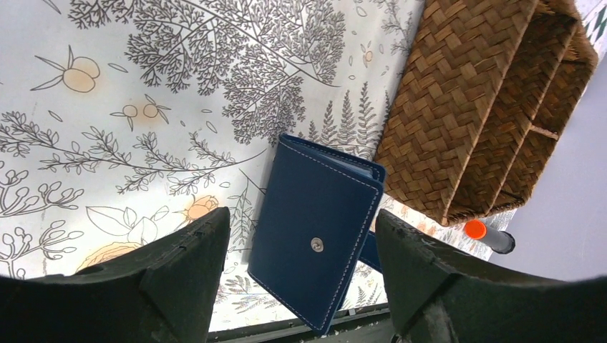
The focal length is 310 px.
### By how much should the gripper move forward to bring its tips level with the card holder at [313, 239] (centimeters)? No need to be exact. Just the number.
1

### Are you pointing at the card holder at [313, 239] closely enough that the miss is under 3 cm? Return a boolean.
false

